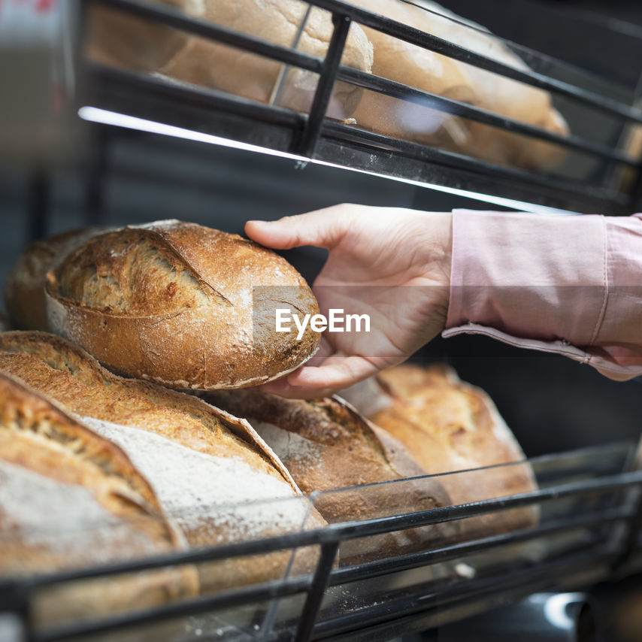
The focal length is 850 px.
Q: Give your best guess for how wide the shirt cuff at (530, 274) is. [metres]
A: Approximately 0.070 m.
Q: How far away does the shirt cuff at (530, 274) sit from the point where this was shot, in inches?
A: Maybe 19.0 in.
